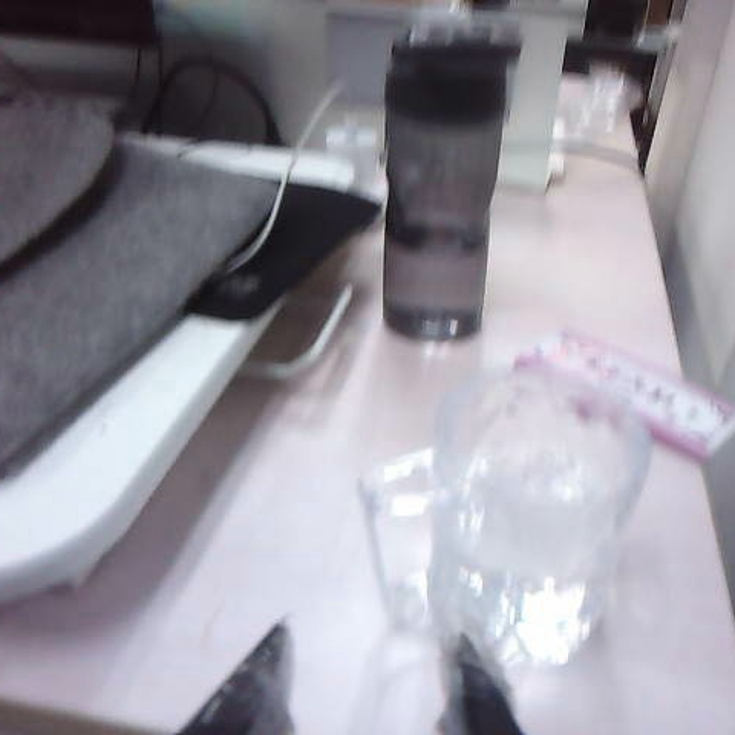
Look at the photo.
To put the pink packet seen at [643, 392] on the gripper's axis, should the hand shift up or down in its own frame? To aim directly at the pink packet seen at [643, 392], the end effector must shift, in its own frame, down.
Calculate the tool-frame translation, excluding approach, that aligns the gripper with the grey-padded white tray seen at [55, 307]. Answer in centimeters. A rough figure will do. To center the grey-padded white tray seen at [55, 307] on the tool axis, the gripper moves 18 cm left and 6 cm down.
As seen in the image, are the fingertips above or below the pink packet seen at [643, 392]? The fingertips appear below the pink packet seen at [643, 392] in the image.
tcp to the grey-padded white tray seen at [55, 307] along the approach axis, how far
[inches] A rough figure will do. The axial distance from the jaws to the grey-padded white tray seen at [55, 307] is 10 in.
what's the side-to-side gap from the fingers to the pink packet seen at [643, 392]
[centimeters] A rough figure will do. In the left-right direction, the pink packet seen at [643, 392] is displaced from the claw by 14 cm right.
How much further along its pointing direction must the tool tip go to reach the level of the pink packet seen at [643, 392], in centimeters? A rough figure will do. Along the tool axis, the pink packet seen at [643, 392] sits beyond the tool tip by 30 cm.
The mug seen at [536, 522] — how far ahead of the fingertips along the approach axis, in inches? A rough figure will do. Looking down the gripper's axis, the fingertips are behind the mug seen at [536, 522] by 4 in.
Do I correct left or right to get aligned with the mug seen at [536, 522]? To grasp the mug seen at [536, 522], the jaws have to slide right.
